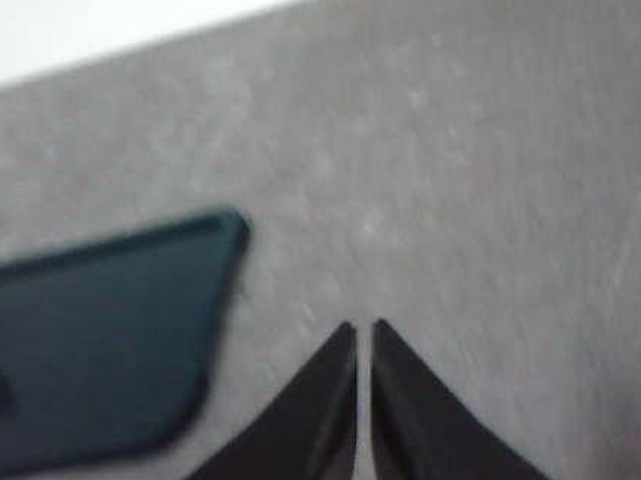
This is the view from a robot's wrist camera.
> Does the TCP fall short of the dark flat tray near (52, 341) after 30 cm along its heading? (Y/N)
N
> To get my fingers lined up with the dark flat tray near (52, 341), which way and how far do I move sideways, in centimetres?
left 16.7
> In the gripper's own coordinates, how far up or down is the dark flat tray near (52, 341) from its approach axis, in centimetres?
down 13.9
